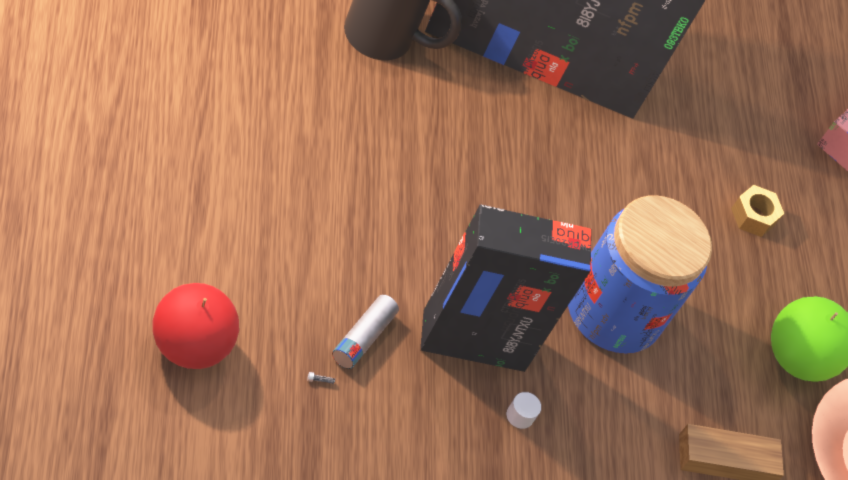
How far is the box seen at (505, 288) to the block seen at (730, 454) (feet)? Roughly 0.8 ft.
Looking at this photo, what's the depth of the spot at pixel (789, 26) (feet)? The camera is 6.3 ft from the spot at pixel (789, 26).
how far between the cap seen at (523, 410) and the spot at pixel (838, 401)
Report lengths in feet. Looks like 1.0 ft.
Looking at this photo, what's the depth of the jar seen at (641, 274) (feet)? 5.1 ft.
